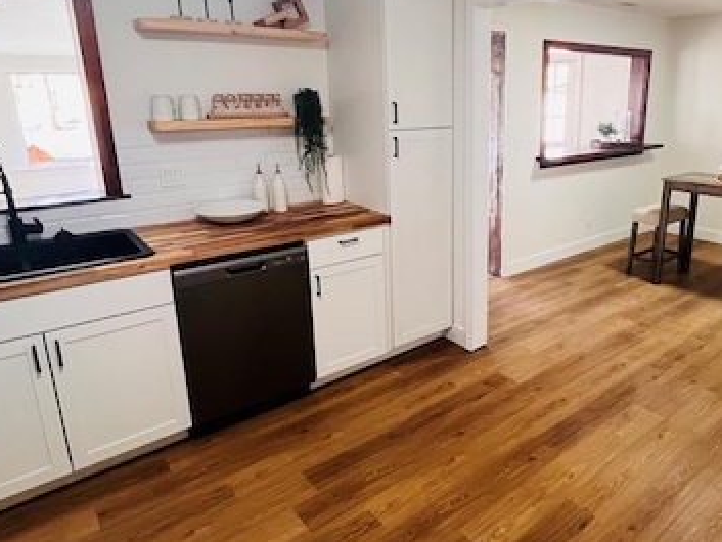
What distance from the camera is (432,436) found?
2.54 metres

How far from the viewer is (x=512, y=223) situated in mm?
4513

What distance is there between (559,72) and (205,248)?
12.6ft

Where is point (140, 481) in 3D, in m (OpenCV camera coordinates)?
(-0.89, 0.88, 2.51)

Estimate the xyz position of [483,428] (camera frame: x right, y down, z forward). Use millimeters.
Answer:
(628, 771, 2551)

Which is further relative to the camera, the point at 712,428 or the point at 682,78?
the point at 682,78

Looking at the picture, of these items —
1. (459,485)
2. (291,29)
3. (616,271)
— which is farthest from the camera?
(616,271)

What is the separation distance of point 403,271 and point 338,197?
661mm

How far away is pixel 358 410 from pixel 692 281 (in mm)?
3235

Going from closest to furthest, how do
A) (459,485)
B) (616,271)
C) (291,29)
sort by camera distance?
(459,485) < (291,29) < (616,271)

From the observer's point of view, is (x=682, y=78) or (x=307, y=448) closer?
(x=307, y=448)

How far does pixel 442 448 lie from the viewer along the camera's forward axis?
8.04 ft

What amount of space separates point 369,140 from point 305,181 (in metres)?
0.55

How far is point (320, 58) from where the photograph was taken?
126 inches

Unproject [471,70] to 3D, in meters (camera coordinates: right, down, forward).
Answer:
(0.64, -1.14, 2.80)

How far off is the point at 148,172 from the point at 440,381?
1.92m

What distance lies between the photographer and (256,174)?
3169 mm

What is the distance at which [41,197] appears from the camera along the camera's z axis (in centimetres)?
288

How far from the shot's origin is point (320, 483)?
235 centimetres

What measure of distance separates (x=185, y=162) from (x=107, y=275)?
3.03ft

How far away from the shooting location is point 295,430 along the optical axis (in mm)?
2719

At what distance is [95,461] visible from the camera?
249cm

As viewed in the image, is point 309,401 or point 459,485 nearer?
point 459,485
